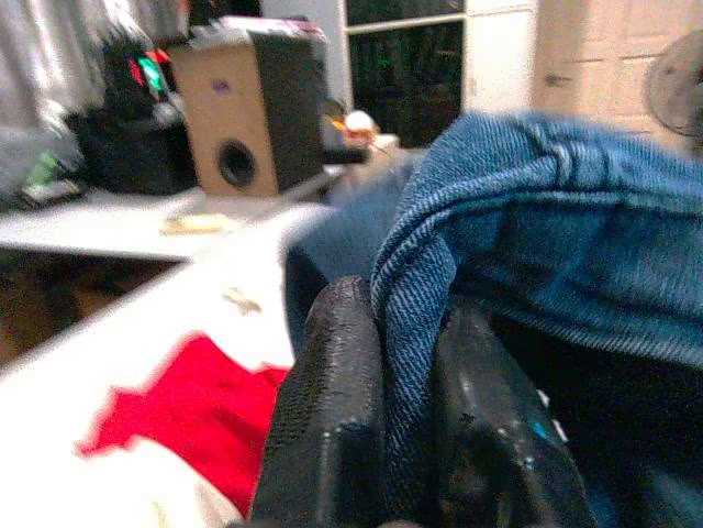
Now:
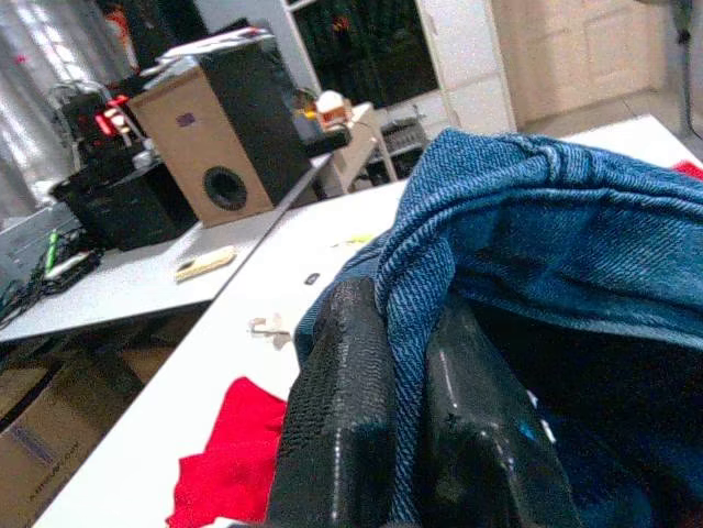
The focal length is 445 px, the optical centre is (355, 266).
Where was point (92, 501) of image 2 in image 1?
[4, 408]
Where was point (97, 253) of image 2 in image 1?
[84, 186]
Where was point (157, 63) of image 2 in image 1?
[210, 25]
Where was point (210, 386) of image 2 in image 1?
[164, 334]
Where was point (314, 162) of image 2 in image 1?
[328, 169]
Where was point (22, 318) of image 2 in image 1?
out of view
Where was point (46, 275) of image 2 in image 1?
[25, 190]
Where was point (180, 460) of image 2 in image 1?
[113, 389]
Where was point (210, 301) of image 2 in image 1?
[188, 260]
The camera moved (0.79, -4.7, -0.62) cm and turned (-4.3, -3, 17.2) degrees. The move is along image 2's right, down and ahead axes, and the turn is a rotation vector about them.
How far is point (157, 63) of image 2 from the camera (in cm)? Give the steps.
Match in image 1: (210, 25)
Lens distortion: small
With the camera's turn undone = (210, 25) rotated by (4.3, 3, -17.2) degrees = (159, 38)
Disparity in y = 38 - 63 = -25 px
Pixels from centre = 38 - 266 = -228 px
Depth = (focal length * move down - pixels from centre * move ahead) / disparity = (445 * (-4.7) - (-228) * (-0.62)) / (-25) = (-2091.5 - 141.36) / (-25) = -2232.86 / (-25) = 89.3 cm
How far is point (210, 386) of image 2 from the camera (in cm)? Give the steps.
Match in image 1: (164, 334)
Lens distortion: small
With the camera's turn undone = (164, 334) rotated by (4.3, 3, -17.2) degrees = (216, 348)
Disparity in y = 348 - 386 = -38 px
Pixels from centre = 348 - 266 = 82 px
Depth = (focal length * move down - pixels from centre * move ahead) / disparity = (445 * (-4.7) - 82 * (-0.62)) / (-38) = (-2091.5 - (-50.84)) / (-38) = -2040.66 / (-38) = 53.7 cm
